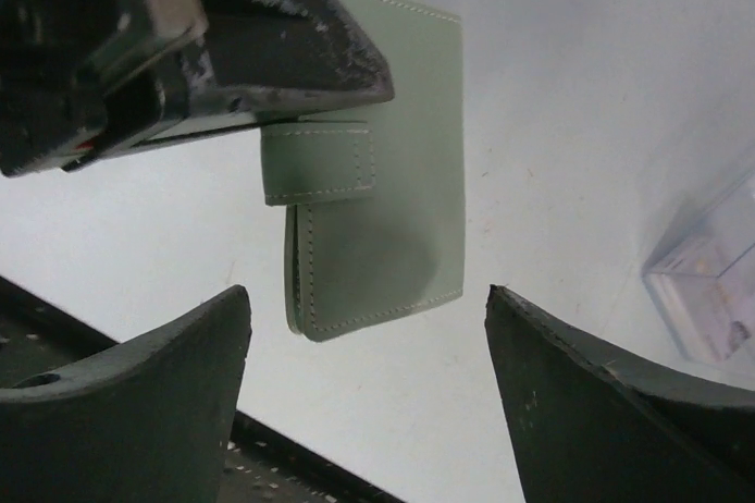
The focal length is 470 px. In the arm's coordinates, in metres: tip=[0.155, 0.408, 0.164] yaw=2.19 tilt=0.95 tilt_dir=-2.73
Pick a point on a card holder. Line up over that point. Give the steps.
Card holder: pixel (383, 198)
Where the gripper would land: (367, 297)
Offset right in the picture ≈ 0.003 m
Offset up in the picture ≈ 0.031 m
Picture right, in the arm's axes = (cos(yaw), sin(yaw)) = (cos(2.19), sin(2.19)) = (-0.580, 0.814)
Picture up, in the arm's axes = (-sin(yaw), cos(yaw)) = (-0.814, -0.580)
Move = offset right × picture right + offset up × picture up = 0.003 × (-0.580, 0.814) + 0.031 × (-0.814, -0.580) = (-0.027, -0.016) m
Goal = tip + move = (0.155, 0.408) + (-0.027, -0.016) = (0.128, 0.392) m
Length of the move = √((-0.027)² + (-0.016)²) = 0.031 m
Lined up to begin with (within 0.02 m)? 0.031 ≥ 0.02, so no
